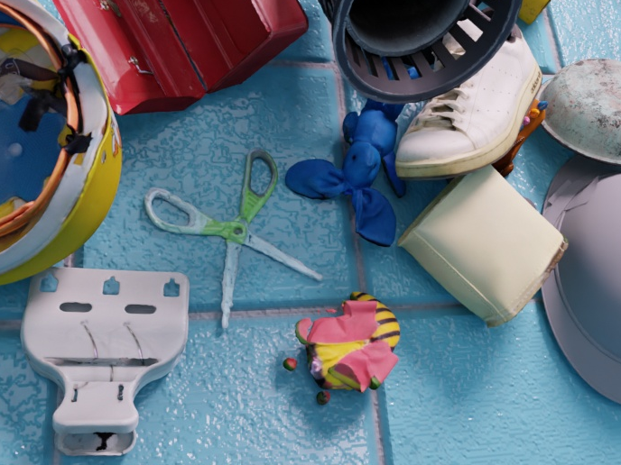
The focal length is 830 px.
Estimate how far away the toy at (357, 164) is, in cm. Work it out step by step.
Opposite edges: (368, 98), (368, 241)
Real size across the view ≈ 13.3 cm
Apparent size = 241 − 98 = 143 px
Distance from the camera = focal length × real size / apparent size = 830 × 13.3 / 143 = 77.2 cm
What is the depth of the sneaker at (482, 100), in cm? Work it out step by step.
Opposite edges: (402, 178), (535, 59)
Real size across the view ≈ 16.4 cm
Apparent size = √((535 − 402)² + (178 − 59)²) = 178 px
Distance from the camera = focal length × real size / apparent size = 830 × 16.4 / 178 = 76.5 cm
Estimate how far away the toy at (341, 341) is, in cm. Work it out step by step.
Opposite edges: (307, 359), (400, 330)
Real size across the view ≈ 8.2 cm
Apparent size = √((400 − 307)² + (359 − 330)²) = 97 px
Distance from the camera = focal length × real size / apparent size = 830 × 8.2 / 97 = 70.2 cm
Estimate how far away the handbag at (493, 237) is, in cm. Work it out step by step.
Opposite edges: (435, 197), (537, 292)
Real size across the view ≈ 12.4 cm
Apparent size = √((537 − 435)² + (292 − 197)²) = 139 px
Distance from the camera = focal length × real size / apparent size = 830 × 12.4 / 139 = 74.0 cm
